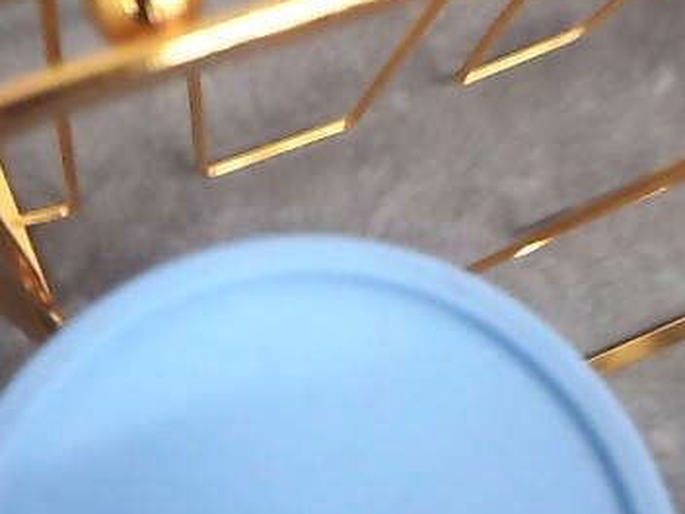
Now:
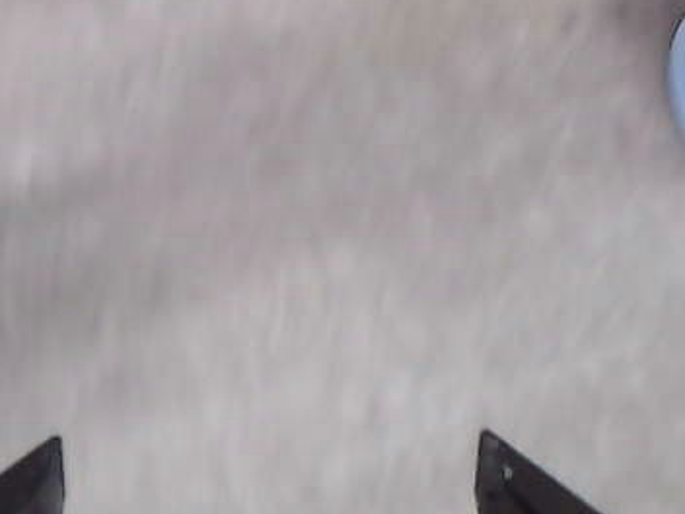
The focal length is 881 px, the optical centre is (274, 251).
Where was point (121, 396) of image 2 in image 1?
out of view
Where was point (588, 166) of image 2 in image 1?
out of view
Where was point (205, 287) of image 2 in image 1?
out of view
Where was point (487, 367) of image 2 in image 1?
out of view
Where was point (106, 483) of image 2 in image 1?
out of view
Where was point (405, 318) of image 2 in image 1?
out of view
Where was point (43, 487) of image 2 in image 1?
on the gripper
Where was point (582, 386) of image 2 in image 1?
out of view
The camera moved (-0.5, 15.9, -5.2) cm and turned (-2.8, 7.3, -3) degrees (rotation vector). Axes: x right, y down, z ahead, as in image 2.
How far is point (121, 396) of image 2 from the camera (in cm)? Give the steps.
In image 1: out of view, so can't triangulate
Estimated depth ~ 25.2 cm
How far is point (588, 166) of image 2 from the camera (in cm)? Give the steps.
In image 1: out of view, so can't triangulate
Estimated depth ~ 30.7 cm
